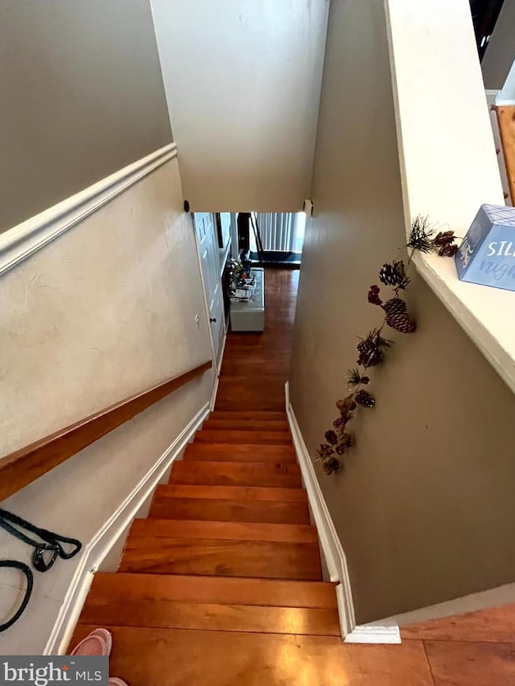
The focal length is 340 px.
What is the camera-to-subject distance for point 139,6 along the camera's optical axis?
146 cm

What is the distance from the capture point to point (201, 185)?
2253 millimetres

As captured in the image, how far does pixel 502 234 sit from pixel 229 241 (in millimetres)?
5112

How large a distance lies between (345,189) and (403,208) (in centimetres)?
63

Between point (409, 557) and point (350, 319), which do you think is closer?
point (409, 557)

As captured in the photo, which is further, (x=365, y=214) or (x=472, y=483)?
(x=365, y=214)

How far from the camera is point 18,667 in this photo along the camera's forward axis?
815 millimetres

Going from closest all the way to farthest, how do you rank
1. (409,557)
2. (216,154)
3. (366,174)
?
(409,557)
(366,174)
(216,154)

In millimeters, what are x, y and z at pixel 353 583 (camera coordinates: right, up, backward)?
(299, -752, -1064)

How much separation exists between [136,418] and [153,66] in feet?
5.60

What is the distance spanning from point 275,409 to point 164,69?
3080mm

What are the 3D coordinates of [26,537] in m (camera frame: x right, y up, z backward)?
(-0.58, -0.49, -0.85)

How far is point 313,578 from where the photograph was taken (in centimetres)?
134

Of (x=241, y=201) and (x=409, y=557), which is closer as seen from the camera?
(x=409, y=557)

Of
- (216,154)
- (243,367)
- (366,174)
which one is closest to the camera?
(366,174)

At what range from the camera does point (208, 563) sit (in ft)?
4.46

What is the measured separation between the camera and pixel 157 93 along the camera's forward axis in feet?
5.63

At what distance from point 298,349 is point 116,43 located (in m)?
2.05

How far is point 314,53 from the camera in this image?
1.78 meters

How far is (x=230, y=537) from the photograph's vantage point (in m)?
1.46

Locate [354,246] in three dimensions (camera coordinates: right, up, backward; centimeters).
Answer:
(33, 33, -116)

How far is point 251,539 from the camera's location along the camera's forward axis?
1.44 meters

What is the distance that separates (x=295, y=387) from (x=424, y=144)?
233 centimetres
